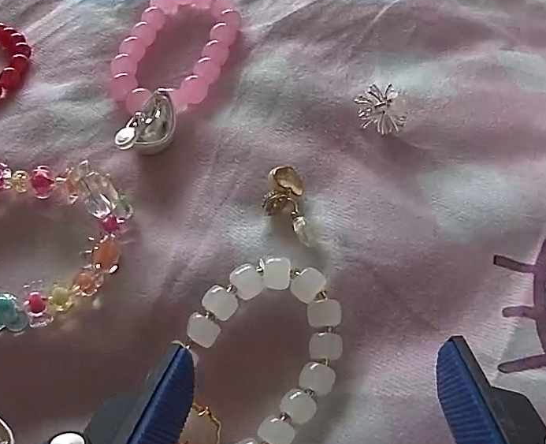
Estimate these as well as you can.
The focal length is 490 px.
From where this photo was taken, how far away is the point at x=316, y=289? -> 0.149 m, roughly.
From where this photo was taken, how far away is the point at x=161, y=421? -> 0.092 m, roughly.
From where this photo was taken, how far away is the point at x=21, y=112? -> 0.182 m, roughly.
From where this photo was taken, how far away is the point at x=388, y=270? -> 0.153 m, roughly.
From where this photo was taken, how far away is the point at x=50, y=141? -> 0.176 m, roughly.
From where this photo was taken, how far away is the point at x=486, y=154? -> 0.177 m, roughly.
